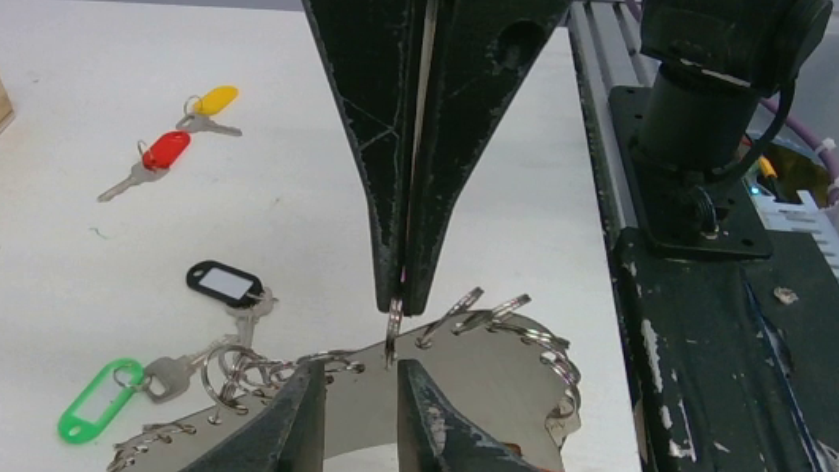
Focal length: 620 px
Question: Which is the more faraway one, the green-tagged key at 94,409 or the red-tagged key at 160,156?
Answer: My answer is the red-tagged key.

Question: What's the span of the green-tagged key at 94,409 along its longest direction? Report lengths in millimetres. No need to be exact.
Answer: Around 48 millimetres, longest side.

